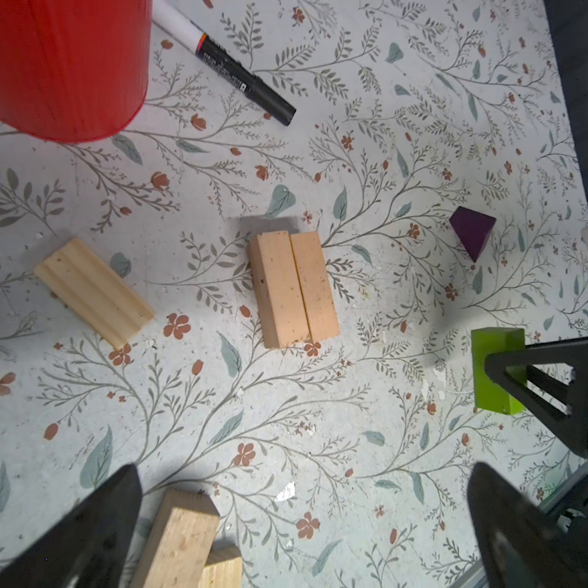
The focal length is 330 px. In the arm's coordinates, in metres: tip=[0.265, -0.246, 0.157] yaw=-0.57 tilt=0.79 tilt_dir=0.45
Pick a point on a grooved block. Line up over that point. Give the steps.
Grooved block: pixel (83, 280)
Going straight down, the gripper lands at: (198, 413)
Error right in the picture: about -0.070 m
Error up in the picture: about 0.075 m
Picture right, in the arm's axes = (cos(yaw), sin(yaw)) = (cos(-0.57), sin(-0.57)) = (0.842, -0.540)
Picture up, in the arm's axes = (-sin(yaw), cos(yaw)) = (0.540, 0.842)
Move = error right * picture right + error up * picture up = -0.070 * (0.842, -0.540) + 0.075 * (0.540, 0.842) = (-0.018, 0.101) m
Target = tip + move = (0.265, -0.246) + (-0.018, 0.101) = (0.247, -0.145) m
Distance to move = sqrt((-0.018)^2 + 0.101^2) = 0.103 m
Lined up before the move (within 0.02 m)? 0.103 >= 0.02, so no
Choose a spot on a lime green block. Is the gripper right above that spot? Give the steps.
Lime green block: pixel (494, 339)
Going straight down, the gripper lands at: (198, 413)
Error right in the picture: about 0.211 m
Error up in the picture: about 0.047 m
Picture right, in the arm's axes = (cos(yaw), sin(yaw)) = (cos(-0.57), sin(-0.57)) = (0.842, -0.540)
Picture up, in the arm's axes = (-sin(yaw), cos(yaw)) = (0.540, 0.842)
Move = error right * picture right + error up * picture up = 0.211 * (0.842, -0.540) + 0.047 * (0.540, 0.842) = (0.203, -0.074) m
Target = tip + move = (0.265, -0.246) + (0.203, -0.074) = (0.468, -0.320) m
Distance to move = sqrt(0.203^2 + (-0.074)^2) = 0.216 m
Lined up (within 0.02 m)? 0.216 >= 0.02, so no
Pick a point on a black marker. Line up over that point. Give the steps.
Black marker: pixel (174, 23)
Going straight down, the gripper lands at: (198, 413)
Error right in the picture: about -0.034 m
Error up in the picture: about 0.250 m
Picture right, in the arm's axes = (cos(yaw), sin(yaw)) = (cos(-0.57), sin(-0.57)) = (0.842, -0.540)
Picture up, in the arm's axes = (-sin(yaw), cos(yaw)) = (0.540, 0.842)
Move = error right * picture right + error up * picture up = -0.034 * (0.842, -0.540) + 0.250 * (0.540, 0.842) = (0.106, 0.229) m
Target = tip + move = (0.265, -0.246) + (0.106, 0.229) = (0.371, -0.017) m
Distance to move = sqrt(0.106^2 + 0.229^2) = 0.252 m
Lined up before the move (within 0.02 m)? 0.252 >= 0.02, so no
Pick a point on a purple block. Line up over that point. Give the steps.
Purple block: pixel (471, 223)
Going straight down, the gripper lands at: (198, 413)
Error right in the picture: about 0.276 m
Error up in the picture: about 0.168 m
Picture right, in the arm's axes = (cos(yaw), sin(yaw)) = (cos(-0.57), sin(-0.57)) = (0.842, -0.540)
Picture up, in the arm's axes = (-sin(yaw), cos(yaw)) = (0.540, 0.842)
Move = error right * picture right + error up * picture up = 0.276 * (0.842, -0.540) + 0.168 * (0.540, 0.842) = (0.323, -0.008) m
Target = tip + move = (0.265, -0.246) + (0.323, -0.008) = (0.588, -0.254) m
Distance to move = sqrt(0.323^2 + (-0.008)^2) = 0.323 m
Lined up before the move (within 0.02 m)? 0.323 >= 0.02, so no
